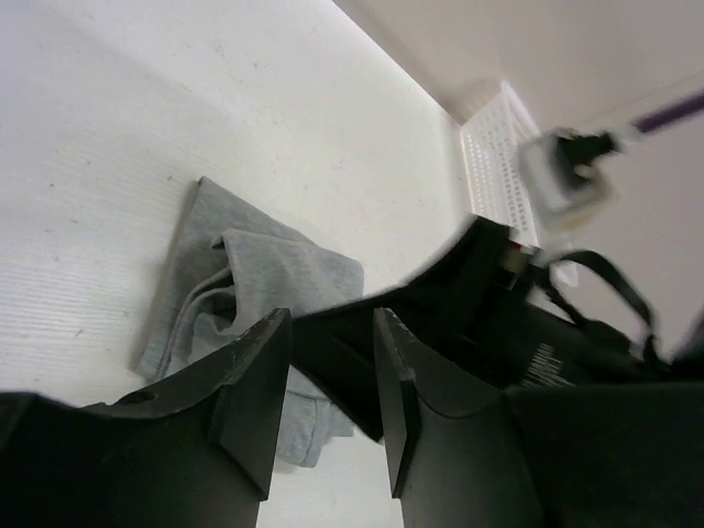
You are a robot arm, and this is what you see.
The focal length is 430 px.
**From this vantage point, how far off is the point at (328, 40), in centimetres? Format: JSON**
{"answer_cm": 53.8}

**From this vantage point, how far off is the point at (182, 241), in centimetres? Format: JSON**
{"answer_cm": 30.5}

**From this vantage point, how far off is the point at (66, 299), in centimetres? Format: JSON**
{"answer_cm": 24.5}

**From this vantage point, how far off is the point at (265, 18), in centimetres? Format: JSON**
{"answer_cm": 45.1}

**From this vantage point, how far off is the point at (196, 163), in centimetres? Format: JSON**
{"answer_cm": 33.8}

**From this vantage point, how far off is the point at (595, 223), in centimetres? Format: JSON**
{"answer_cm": 82.1}

